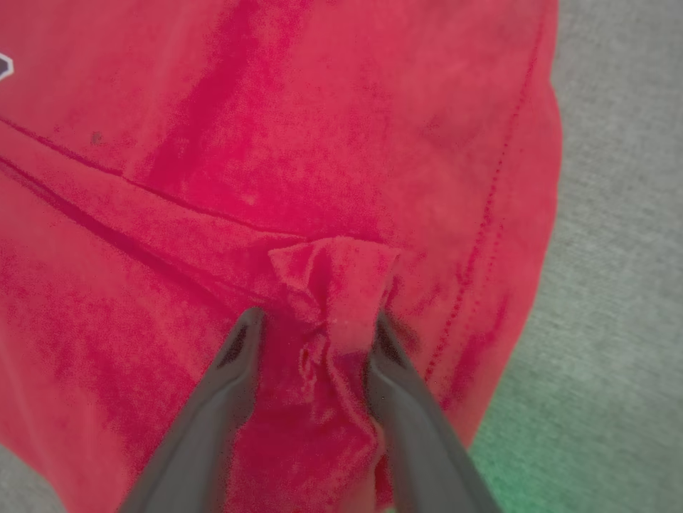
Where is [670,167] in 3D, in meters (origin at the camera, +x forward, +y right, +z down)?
(0.113, 0.099, -0.027)

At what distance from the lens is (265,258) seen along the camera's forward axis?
10.2cm

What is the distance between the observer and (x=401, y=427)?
7.2 cm

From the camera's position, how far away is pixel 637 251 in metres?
0.105

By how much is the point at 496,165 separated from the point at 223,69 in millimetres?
96

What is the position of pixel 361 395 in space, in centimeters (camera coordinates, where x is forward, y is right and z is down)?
(9.0, 0.5, 3.5)

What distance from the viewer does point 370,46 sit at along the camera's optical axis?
117 millimetres

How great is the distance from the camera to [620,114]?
0.118m

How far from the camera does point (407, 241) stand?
10.2 centimetres

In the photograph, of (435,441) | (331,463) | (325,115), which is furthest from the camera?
(325,115)

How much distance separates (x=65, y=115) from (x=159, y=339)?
0.329 ft

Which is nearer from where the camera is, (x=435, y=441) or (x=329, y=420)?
(x=435, y=441)

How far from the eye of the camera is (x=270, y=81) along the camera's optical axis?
11.8cm

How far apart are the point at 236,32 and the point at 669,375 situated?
6.59 inches

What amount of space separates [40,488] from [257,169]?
12.3 centimetres

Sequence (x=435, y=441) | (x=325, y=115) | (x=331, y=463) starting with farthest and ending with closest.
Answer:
(x=325, y=115)
(x=331, y=463)
(x=435, y=441)

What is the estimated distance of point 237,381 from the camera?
76mm

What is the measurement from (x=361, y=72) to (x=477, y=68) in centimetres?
3.6

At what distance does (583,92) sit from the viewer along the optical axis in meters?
0.120

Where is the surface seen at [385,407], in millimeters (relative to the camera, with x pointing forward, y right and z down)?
(79, 10, 34)

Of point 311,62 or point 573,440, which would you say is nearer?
point 573,440

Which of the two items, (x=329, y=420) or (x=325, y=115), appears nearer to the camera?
(x=329, y=420)

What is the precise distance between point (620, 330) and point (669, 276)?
2.2 cm
